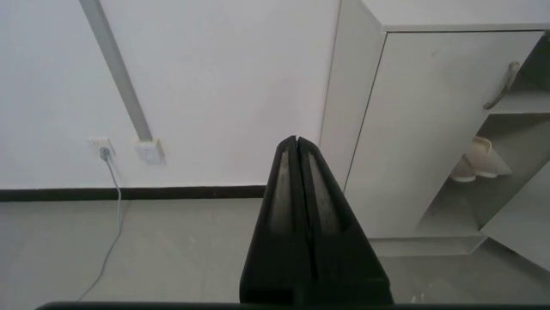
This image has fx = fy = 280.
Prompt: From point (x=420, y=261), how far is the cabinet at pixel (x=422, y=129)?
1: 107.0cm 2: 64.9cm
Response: 2

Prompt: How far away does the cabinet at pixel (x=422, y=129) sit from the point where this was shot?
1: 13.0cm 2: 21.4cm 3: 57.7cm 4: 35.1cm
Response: 3

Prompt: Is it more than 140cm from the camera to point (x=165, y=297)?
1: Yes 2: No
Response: 2

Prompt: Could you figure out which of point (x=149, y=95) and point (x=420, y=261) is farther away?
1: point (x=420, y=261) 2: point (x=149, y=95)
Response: 1

